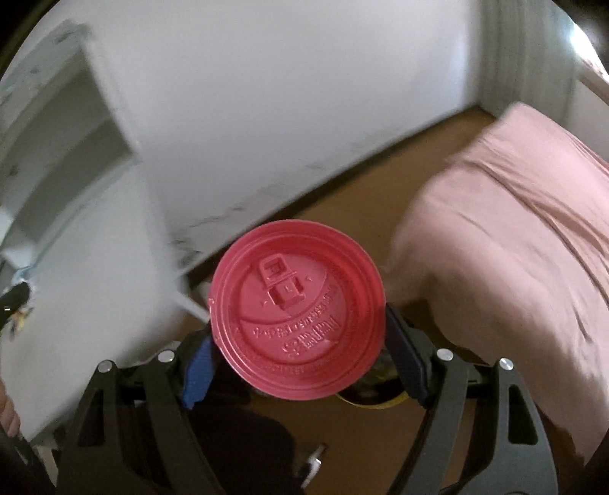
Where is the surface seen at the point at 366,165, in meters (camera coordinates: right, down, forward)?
(0.330, -0.457, 1.172)

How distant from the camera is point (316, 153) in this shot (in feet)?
3.048

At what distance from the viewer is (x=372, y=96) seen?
886 millimetres

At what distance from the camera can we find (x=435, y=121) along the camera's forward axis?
132.2cm

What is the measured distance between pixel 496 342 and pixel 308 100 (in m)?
0.923

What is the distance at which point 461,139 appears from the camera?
1319 millimetres

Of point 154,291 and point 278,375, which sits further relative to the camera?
point 154,291

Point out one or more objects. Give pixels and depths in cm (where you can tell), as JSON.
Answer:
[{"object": "pink-covered bed", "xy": [525, 236]}, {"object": "brown floor", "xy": [342, 205], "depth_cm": 106.7}, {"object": "red cup lid", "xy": [297, 310], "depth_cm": 10.9}, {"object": "white wall", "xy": [266, 95], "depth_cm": 63.8}]

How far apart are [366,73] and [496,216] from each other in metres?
0.810

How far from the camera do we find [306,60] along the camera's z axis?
24.28 inches

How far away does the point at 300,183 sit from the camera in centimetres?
98.5

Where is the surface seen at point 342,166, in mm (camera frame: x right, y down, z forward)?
(179, -404, 1076)

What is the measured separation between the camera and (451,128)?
1.436 metres

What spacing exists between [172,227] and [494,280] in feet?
3.005

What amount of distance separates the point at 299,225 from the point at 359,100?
1017 millimetres

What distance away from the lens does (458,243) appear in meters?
0.360

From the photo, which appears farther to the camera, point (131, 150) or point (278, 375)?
point (131, 150)

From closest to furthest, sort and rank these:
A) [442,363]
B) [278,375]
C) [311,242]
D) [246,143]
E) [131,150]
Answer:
1. [442,363]
2. [278,375]
3. [311,242]
4. [131,150]
5. [246,143]
